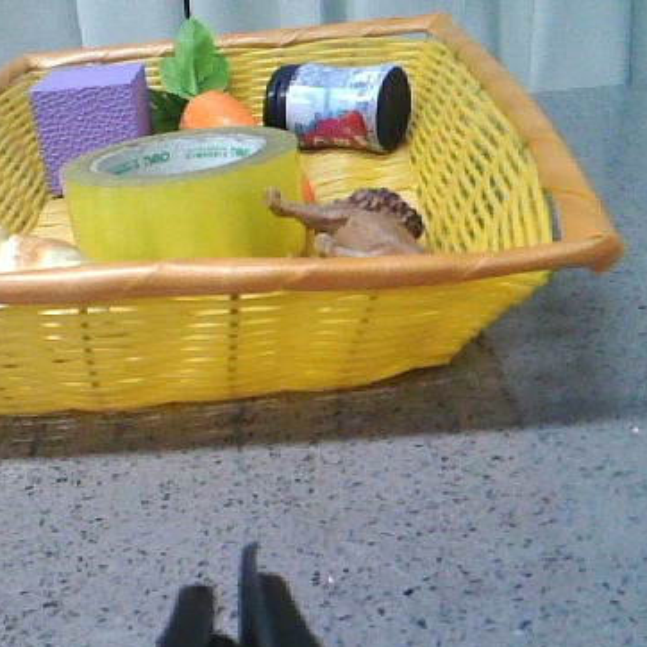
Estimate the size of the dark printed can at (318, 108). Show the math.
Real size ≈ 8.8 cm
Edges: (265, 108), (411, 108)
Size in the image = 411 − 265 = 146 px
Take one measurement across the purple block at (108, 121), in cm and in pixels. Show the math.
Real size ≈ 6.7 cm
Edges: (37, 135), (149, 113)
Size in the image = √((149 − 37)² + (135 − 113)²) = 114 px
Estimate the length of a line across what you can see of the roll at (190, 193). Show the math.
Real size ≈ 10.4 cm
Edges: (65, 197), (299, 191)
Size in the image = √((299 − 65)² + (197 − 191)²) = 234 px
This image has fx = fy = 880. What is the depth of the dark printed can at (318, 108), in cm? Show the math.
Depth = focal length × real size / size in the image = 880 × 8.8 / 146 = 53.0 cm
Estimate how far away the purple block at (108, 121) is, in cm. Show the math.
Depth = focal length × real size / size in the image = 880 × 6.7 / 114 = 51.7 cm
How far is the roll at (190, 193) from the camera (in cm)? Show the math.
Depth = focal length × real size / size in the image = 880 × 10.4 / 234 = 39.1 cm
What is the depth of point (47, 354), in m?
0.284
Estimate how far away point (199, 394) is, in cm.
30.5
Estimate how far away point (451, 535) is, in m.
0.241
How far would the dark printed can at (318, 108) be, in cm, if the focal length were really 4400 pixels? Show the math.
Depth = focal length × real size / size in the image = 4400 × 8.8 / 146 = 265.2 cm
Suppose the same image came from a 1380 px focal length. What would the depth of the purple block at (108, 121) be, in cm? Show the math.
Depth = focal length × real size / size in the image = 1380 × 6.7 / 114 = 81.1 cm
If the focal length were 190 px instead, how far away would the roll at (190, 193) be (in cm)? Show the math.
Depth = focal length × real size / size in the image = 190 × 10.4 / 234 = 8.4 cm
